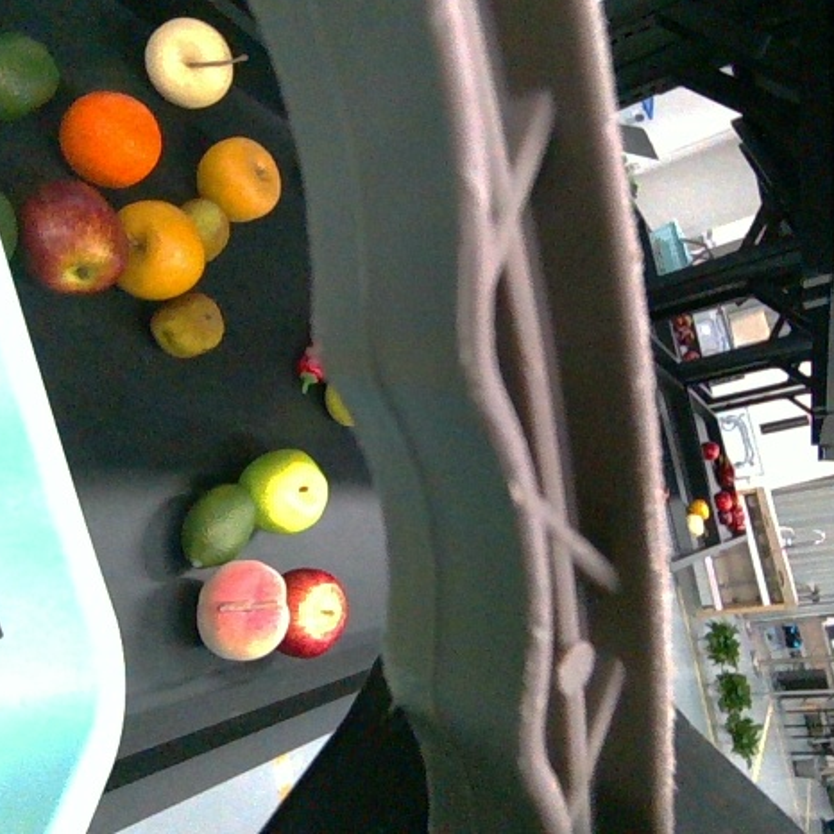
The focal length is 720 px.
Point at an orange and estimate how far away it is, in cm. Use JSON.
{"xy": [108, 131], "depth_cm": 55.9}
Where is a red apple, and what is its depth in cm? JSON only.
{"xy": [76, 244], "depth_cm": 50.5}
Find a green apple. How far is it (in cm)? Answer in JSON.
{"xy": [287, 485], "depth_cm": 64.0}
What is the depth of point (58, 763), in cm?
19.8
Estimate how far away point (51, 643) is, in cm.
20.7
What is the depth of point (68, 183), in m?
0.519
